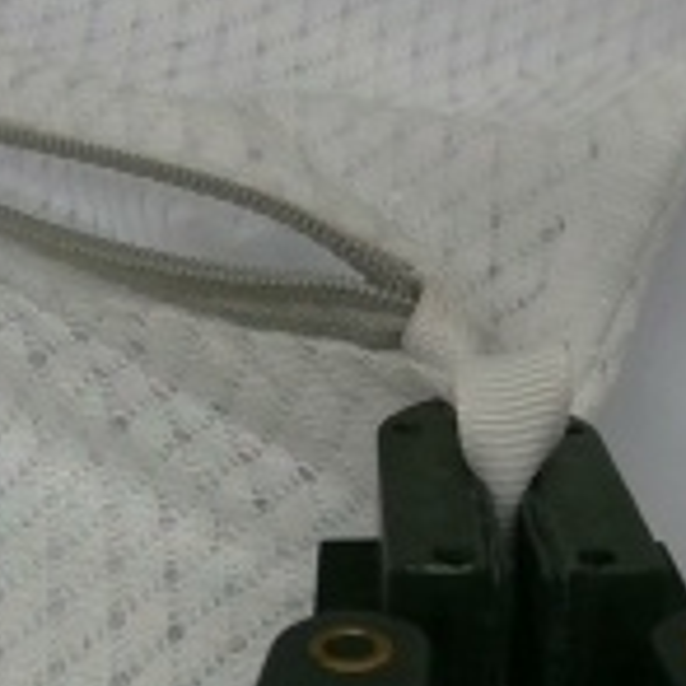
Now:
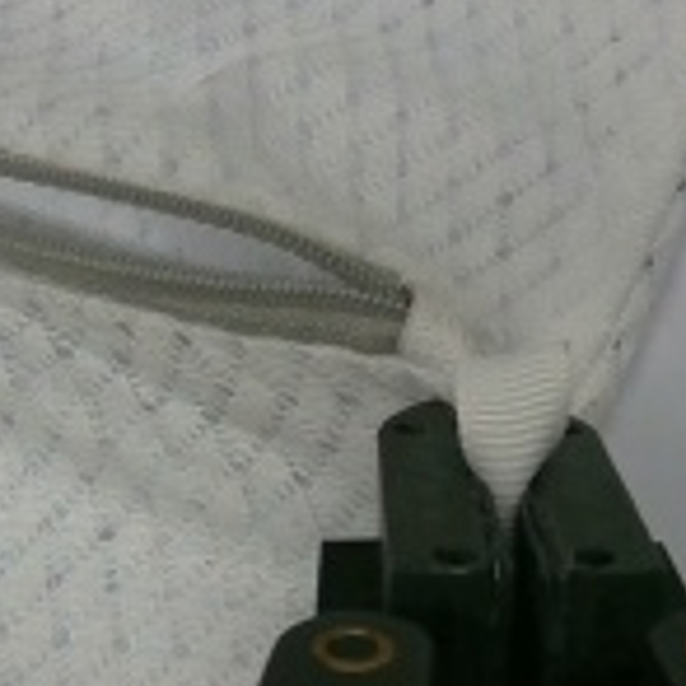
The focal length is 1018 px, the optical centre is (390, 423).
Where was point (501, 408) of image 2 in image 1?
moved
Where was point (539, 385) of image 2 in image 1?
moved
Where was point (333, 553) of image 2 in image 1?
on the gripper
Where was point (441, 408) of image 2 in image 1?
on the gripper
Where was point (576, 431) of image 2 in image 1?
on the gripper
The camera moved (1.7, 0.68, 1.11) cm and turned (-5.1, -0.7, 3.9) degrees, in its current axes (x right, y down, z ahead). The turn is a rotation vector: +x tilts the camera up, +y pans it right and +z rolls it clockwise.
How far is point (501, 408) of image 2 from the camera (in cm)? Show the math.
Same point in image 1: it moved, so can't triangulate
Estimated depth ≈ 9.1 cm
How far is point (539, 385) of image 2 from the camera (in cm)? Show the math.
Same point in image 1: it moved, so can't triangulate
Estimated depth ≈ 9.2 cm
